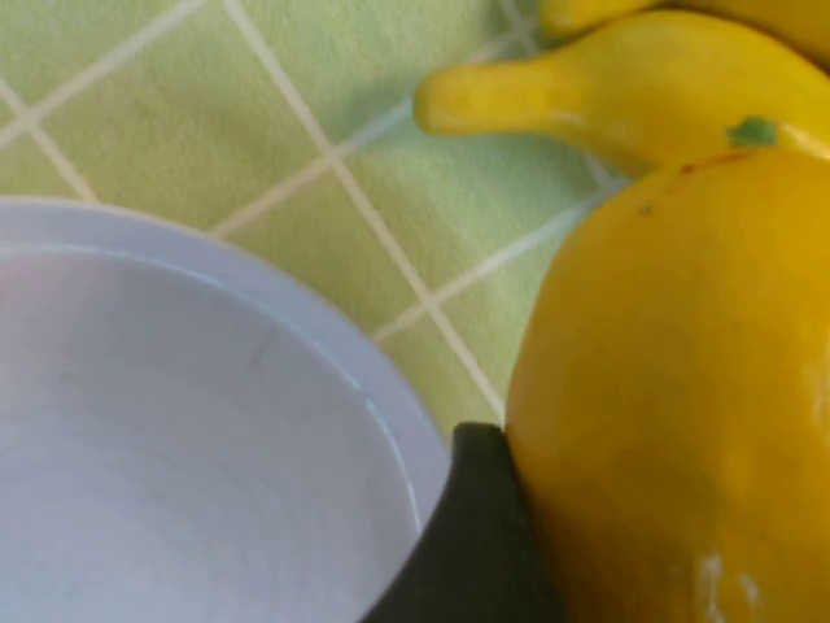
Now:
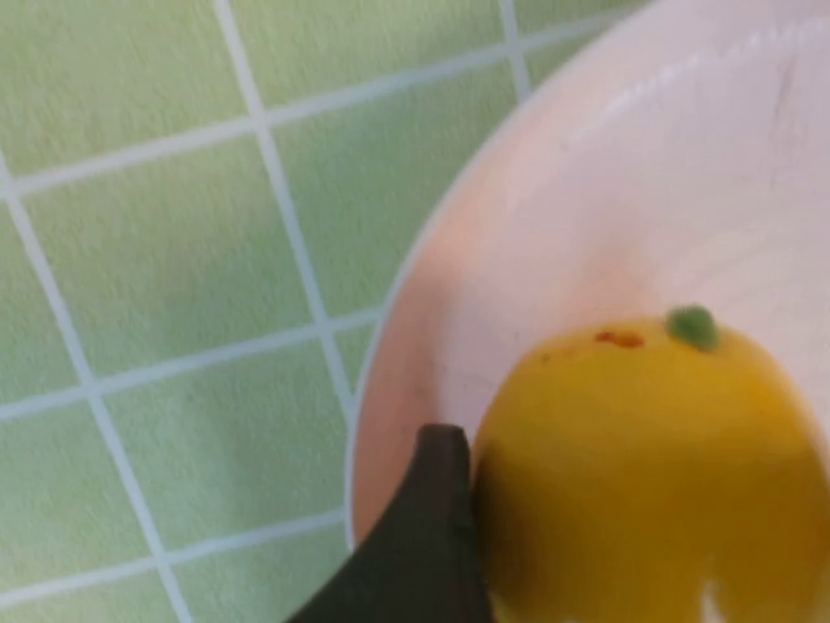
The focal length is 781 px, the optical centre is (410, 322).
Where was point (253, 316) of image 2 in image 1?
out of view
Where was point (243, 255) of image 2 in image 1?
out of view
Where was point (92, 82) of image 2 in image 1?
out of view
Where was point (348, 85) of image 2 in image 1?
out of view
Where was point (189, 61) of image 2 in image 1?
out of view
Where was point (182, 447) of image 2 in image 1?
out of view
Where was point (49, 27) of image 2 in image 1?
out of view
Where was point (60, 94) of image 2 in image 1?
out of view
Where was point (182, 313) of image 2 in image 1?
out of view
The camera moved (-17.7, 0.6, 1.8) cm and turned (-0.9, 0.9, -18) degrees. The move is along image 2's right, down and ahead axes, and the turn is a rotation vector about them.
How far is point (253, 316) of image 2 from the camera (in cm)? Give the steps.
Match in image 1: out of view, so can't triangulate
Estimated depth ≈ 15.7 cm
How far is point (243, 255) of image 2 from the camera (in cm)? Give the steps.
Match in image 1: out of view, so can't triangulate
Estimated depth ≈ 15.3 cm
